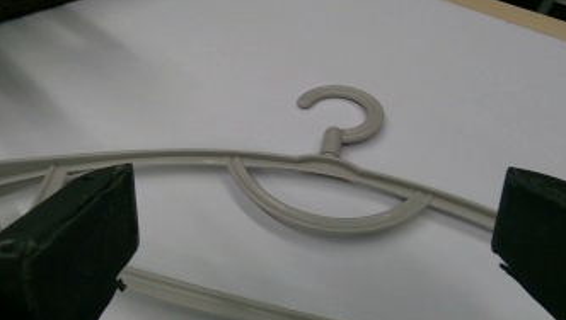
- point (311, 87) rearward offset from point (12, 276): 9.6 inches
- more distant of point (387, 196) / point (394, 280): point (387, 196)
- sensor-to-point (353, 191) distance: 9.1 inches
